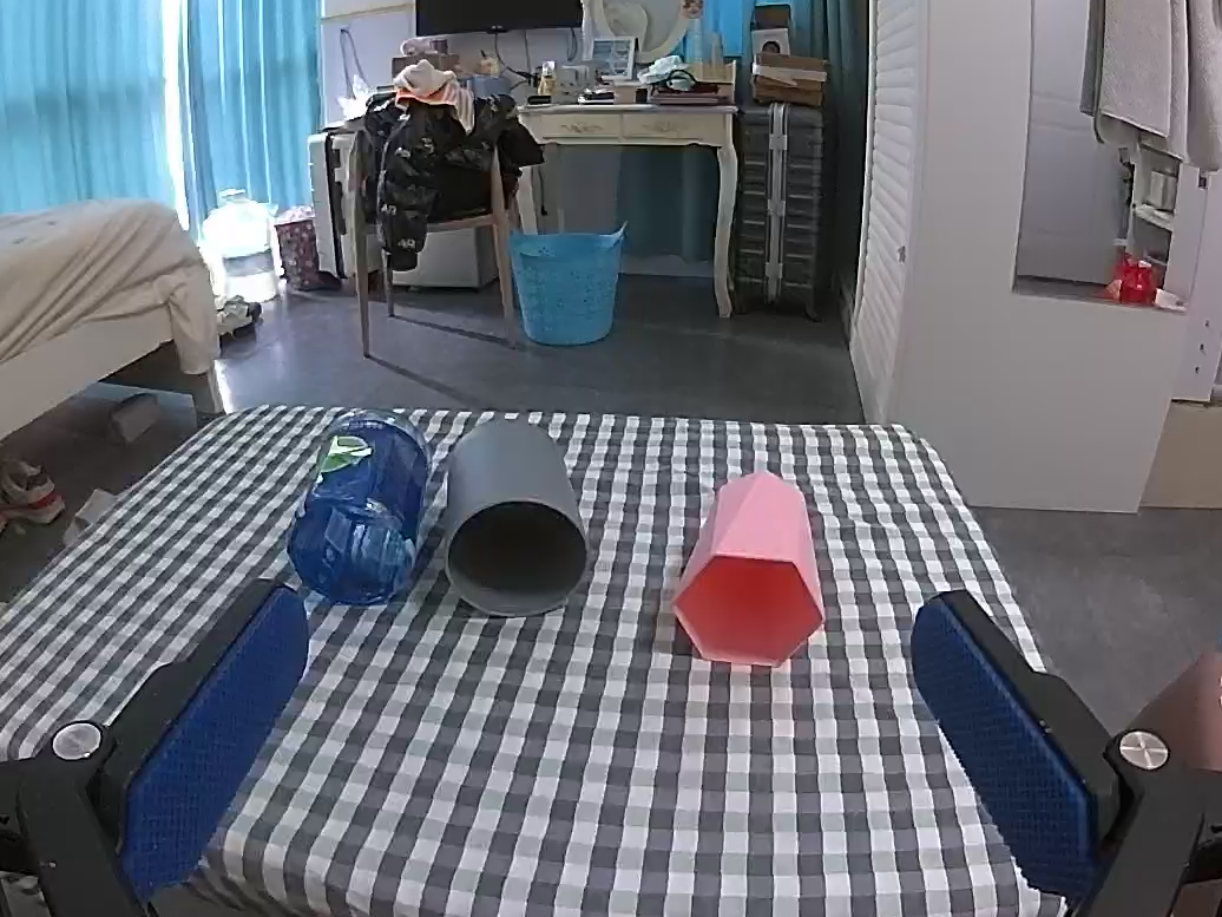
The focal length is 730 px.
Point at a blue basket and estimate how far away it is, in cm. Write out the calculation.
Pixel: (564, 275)
Edges: (517, 291), (617, 284)
Apparent size = √((617 − 517)² + (291 − 284)²) = 100 px
Real size ≈ 29.8 cm
Distance from the camera = focal length × real size / apparent size = 730 × 29.8 / 100 = 217.5 cm
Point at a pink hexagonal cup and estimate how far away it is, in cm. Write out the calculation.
Pixel: (747, 600)
Edges: (681, 578), (815, 562)
Apparent size = √((815 − 681)² + (578 − 562)²) = 135 px
Real size ≈ 5.9 cm
Distance from the camera = focal length × real size / apparent size = 730 × 5.9 / 135 = 31.9 cm
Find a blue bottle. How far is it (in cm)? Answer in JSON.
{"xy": [361, 515], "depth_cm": 33.4}
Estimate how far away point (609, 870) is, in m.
0.22
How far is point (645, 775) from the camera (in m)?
0.26
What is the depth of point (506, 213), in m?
2.18
